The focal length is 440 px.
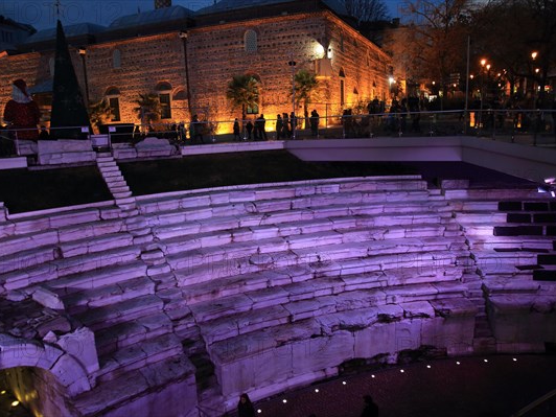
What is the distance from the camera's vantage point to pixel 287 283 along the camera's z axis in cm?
1076

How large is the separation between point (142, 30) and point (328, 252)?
88.6 ft

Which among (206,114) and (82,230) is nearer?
(82,230)

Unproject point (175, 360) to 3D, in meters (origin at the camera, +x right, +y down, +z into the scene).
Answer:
(-1.93, 2.85, 8.39)

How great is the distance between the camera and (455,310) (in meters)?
10.5

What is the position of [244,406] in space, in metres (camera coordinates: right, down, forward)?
(-0.57, 3.35, 7.54)

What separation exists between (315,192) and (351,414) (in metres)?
7.33

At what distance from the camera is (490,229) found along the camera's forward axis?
506 inches

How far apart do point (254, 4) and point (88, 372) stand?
1031 inches

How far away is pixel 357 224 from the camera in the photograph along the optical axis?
503 inches

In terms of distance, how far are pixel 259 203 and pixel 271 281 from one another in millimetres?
3199

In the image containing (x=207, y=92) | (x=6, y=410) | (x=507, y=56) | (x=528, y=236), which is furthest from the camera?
(x=207, y=92)

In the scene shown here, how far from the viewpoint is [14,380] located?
869cm

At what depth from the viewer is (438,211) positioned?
13575 mm

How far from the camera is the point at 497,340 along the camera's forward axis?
34.9 feet

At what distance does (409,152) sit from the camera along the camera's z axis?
47.0ft

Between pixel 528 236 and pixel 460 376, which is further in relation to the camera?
pixel 528 236

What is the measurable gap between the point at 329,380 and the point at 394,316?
214 centimetres

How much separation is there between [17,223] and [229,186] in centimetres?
582

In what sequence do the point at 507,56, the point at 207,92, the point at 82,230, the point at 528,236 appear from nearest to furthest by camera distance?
the point at 82,230 → the point at 528,236 → the point at 507,56 → the point at 207,92

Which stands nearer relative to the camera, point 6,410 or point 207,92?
point 6,410

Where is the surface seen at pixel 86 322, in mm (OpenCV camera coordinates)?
(-3656, 2174, 8561)

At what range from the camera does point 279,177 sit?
14.8 metres
